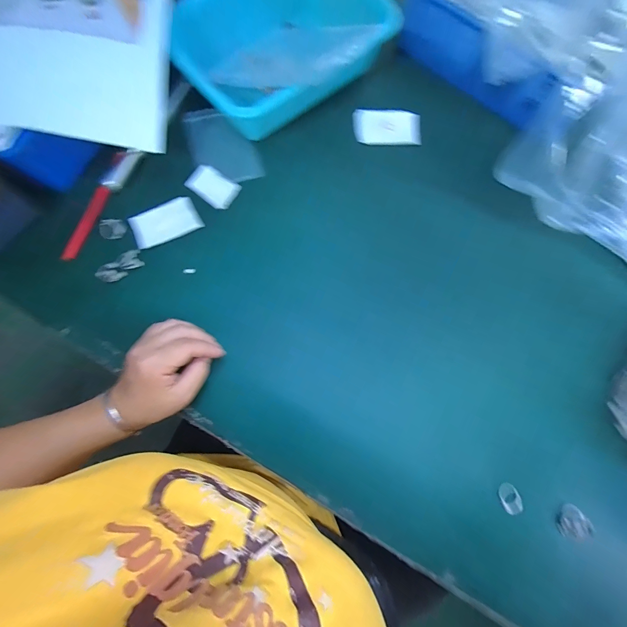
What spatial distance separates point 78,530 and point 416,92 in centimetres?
60.6

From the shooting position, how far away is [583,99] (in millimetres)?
355

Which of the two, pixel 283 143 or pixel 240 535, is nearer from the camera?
pixel 240 535

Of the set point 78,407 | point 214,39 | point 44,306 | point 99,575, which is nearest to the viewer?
point 99,575

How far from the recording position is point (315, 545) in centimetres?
23.4

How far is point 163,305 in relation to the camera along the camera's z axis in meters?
0.420

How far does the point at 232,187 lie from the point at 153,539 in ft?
1.205

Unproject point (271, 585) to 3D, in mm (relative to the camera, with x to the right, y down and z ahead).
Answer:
(-27, 173, 195)

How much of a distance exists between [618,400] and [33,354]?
1.792 m

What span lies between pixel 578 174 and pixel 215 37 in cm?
49.0

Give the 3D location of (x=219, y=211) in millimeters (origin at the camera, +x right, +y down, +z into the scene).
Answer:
(-124, -134, 401)

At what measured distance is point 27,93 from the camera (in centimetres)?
49.9

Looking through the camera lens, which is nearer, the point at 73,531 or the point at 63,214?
the point at 73,531

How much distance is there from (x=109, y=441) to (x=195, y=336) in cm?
12.8

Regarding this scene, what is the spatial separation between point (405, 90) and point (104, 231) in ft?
1.528

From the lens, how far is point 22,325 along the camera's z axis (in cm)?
121.5

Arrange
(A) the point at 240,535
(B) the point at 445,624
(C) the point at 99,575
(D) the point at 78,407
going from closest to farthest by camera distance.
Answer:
(C) the point at 99,575, (A) the point at 240,535, (D) the point at 78,407, (B) the point at 445,624

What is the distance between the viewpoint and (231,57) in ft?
1.389

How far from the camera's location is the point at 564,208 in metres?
0.374

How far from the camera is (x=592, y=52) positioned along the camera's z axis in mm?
362

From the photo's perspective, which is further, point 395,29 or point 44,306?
point 44,306

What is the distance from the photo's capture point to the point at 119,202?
0.394 metres

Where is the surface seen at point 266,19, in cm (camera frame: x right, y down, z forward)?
(-6.8, -42.3, 44.0)
